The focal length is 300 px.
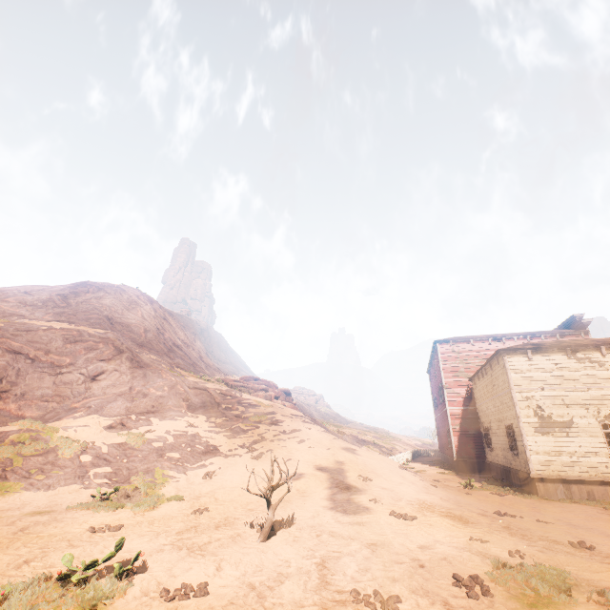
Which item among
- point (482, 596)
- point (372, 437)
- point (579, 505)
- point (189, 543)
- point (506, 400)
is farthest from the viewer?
point (372, 437)

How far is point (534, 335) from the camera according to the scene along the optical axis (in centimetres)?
2698

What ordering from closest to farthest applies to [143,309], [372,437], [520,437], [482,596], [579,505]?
[482,596] < [579,505] < [520,437] < [143,309] < [372,437]

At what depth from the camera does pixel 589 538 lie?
335 inches

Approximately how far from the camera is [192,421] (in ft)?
64.8

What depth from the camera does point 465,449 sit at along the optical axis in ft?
83.3

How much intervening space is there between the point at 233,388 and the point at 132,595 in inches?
1015

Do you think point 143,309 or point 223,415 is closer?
point 223,415

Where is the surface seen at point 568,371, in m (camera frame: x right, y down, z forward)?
(13.69, 3.44, 15.84)

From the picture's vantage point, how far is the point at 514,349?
660 inches

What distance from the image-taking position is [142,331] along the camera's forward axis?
3703 centimetres

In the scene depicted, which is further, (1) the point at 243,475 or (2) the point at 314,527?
(1) the point at 243,475

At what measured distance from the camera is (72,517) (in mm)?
9422

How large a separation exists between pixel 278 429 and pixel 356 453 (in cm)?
531

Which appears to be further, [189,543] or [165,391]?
[165,391]

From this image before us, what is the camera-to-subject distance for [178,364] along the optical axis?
34.2m

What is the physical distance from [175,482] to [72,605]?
31.8 ft

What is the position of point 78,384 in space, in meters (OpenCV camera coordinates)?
(-15.68, 5.51, 21.12)

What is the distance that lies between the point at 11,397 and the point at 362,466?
827 inches

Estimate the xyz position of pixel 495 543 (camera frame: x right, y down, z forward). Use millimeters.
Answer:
(4837, 6073, 7758)

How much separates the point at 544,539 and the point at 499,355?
36.1 ft

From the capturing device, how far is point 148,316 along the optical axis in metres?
41.8

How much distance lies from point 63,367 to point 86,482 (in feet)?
40.8
